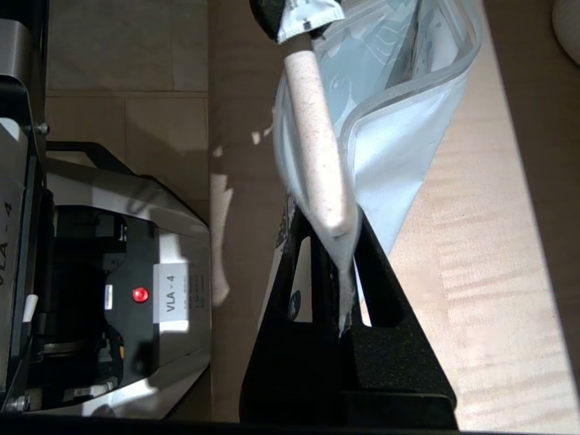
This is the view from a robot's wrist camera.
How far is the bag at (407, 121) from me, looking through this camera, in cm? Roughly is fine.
about 12 centimeters

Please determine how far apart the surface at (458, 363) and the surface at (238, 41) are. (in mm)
about 240 millimeters

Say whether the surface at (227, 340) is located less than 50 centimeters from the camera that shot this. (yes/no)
yes

